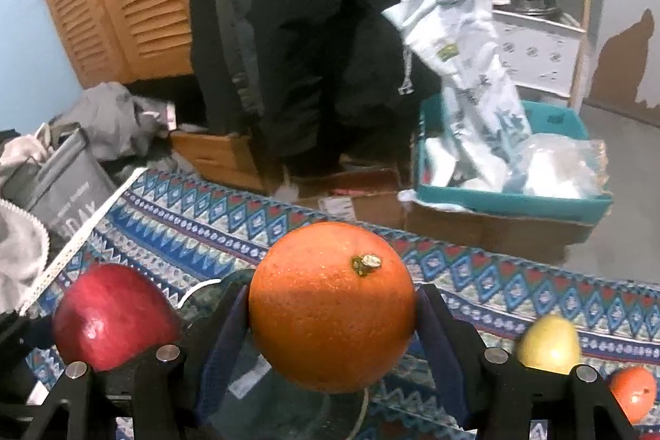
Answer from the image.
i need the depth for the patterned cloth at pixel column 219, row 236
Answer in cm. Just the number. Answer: 45.1
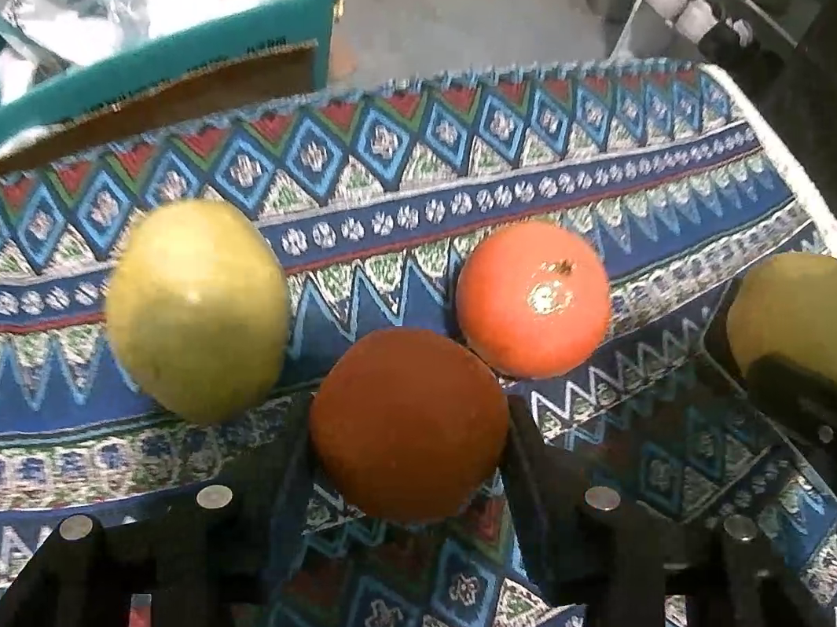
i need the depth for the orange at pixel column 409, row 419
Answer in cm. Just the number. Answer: 9.2
